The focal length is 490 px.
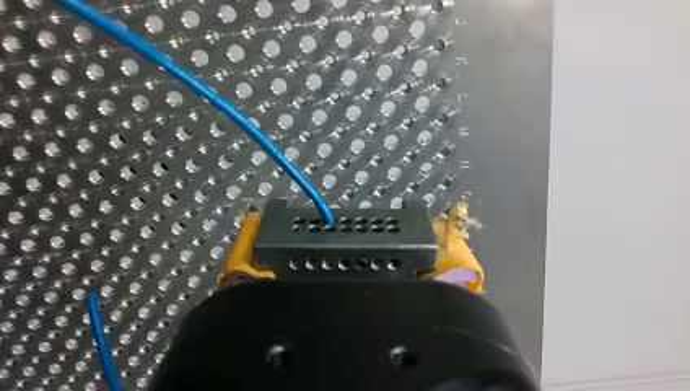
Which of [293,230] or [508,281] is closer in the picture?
[293,230]

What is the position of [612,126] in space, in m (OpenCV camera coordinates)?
(0.159, -0.045, 0.289)

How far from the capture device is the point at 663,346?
0.357 metres

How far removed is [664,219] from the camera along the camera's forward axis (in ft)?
1.033

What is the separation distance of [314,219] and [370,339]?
2.19 inches

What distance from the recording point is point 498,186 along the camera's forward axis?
30.0cm

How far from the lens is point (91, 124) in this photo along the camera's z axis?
0.287 m

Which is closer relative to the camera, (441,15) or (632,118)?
(441,15)

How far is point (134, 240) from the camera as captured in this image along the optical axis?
316mm

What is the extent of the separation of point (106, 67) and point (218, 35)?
0.217ft

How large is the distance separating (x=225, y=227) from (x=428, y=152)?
0.136 m

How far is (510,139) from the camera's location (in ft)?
0.947

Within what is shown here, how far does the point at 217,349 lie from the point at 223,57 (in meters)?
0.229

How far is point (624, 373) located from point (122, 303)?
369 millimetres

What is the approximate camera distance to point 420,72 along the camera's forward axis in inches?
10.77

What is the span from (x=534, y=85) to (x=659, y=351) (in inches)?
9.09

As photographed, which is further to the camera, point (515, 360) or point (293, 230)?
point (293, 230)

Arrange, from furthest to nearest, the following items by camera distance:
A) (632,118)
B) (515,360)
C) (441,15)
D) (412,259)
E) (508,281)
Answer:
(508,281)
(632,118)
(441,15)
(412,259)
(515,360)

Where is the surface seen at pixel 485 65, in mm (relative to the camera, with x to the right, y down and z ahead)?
(79, -76, 272)

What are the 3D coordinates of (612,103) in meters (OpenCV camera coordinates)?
(0.156, -0.057, 0.284)

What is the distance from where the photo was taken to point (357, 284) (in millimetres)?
83

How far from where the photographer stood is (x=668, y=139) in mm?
293

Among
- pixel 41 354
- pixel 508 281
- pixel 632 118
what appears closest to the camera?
pixel 632 118
